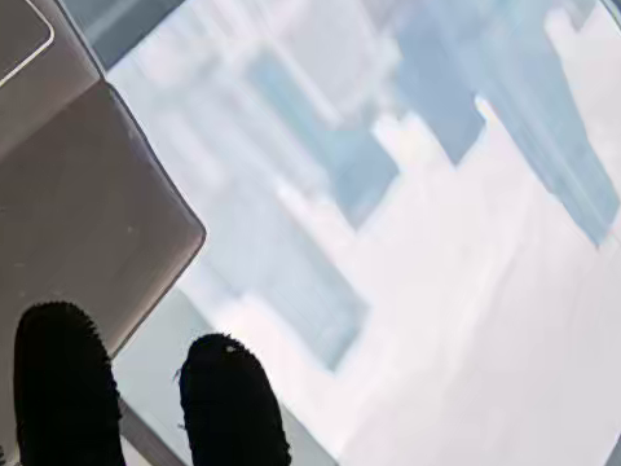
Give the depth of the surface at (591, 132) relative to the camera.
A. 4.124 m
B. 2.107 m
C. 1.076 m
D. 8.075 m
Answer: C. 1.076 m
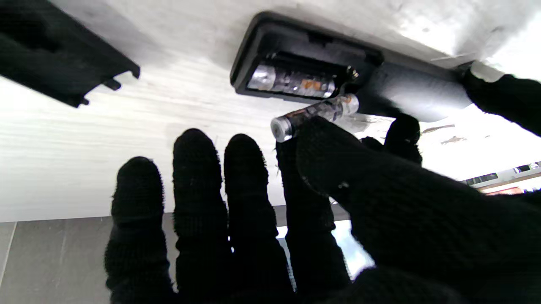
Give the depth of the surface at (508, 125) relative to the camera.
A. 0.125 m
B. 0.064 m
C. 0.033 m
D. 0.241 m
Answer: D. 0.241 m
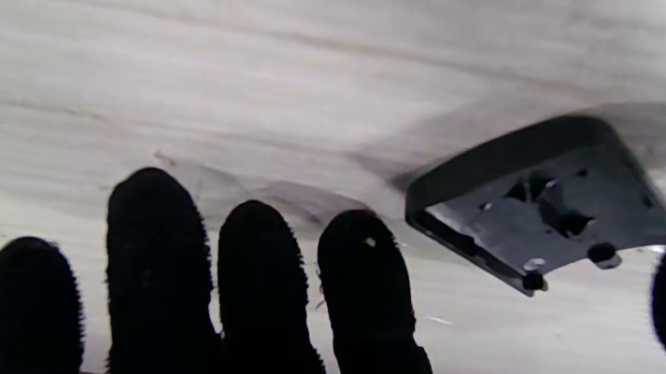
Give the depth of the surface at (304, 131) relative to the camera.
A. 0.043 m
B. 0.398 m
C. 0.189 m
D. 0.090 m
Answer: D. 0.090 m
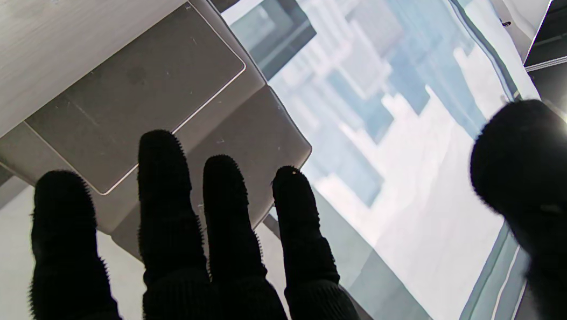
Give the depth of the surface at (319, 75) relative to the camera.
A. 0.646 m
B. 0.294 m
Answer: A. 0.646 m
